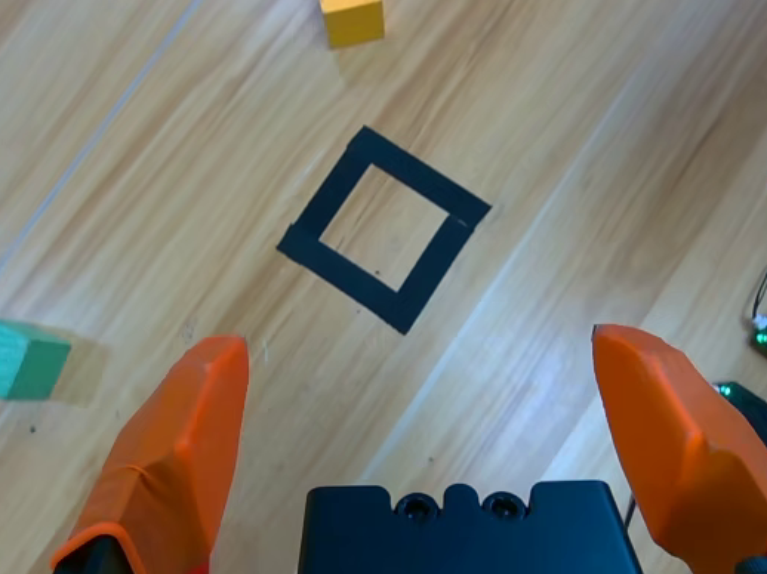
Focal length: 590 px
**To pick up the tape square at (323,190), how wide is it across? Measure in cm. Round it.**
Something like 10cm.

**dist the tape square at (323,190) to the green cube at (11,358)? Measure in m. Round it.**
The distance is about 0.22m.

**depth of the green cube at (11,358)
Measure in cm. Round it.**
Somewhere near 34cm.

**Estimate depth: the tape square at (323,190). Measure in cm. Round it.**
Maybe 39cm.

